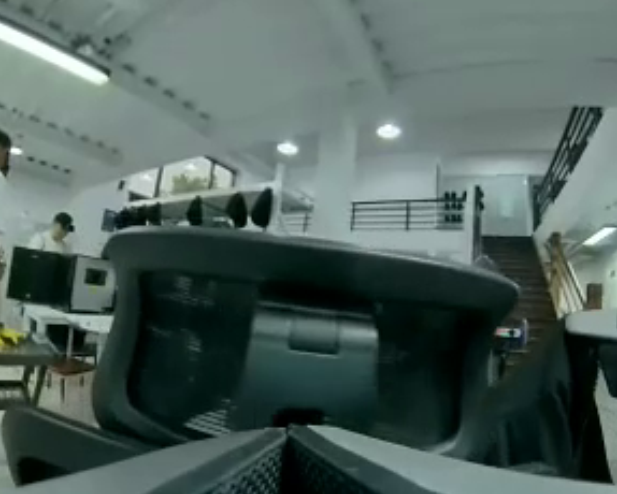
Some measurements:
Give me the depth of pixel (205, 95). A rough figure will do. Looks like 292 cm.
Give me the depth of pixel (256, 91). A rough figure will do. Looks like 284 cm.
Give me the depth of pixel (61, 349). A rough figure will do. Looks like 215 cm.
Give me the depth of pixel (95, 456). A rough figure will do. Looks like 18 cm.
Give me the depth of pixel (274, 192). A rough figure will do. Looks like 219 cm.
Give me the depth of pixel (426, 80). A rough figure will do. Looks like 233 cm.
